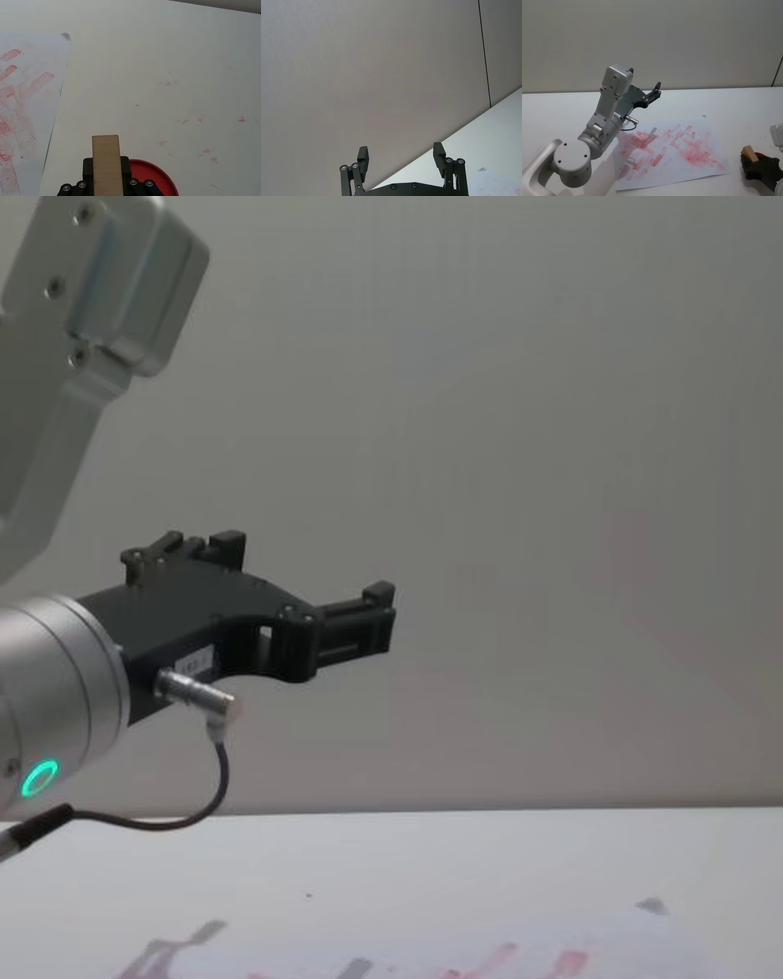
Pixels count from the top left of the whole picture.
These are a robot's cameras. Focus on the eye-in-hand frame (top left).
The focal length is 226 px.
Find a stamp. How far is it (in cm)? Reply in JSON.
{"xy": [106, 157], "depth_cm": 14.6}
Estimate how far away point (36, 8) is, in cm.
31.1
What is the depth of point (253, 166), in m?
0.200
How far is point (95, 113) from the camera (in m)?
0.218
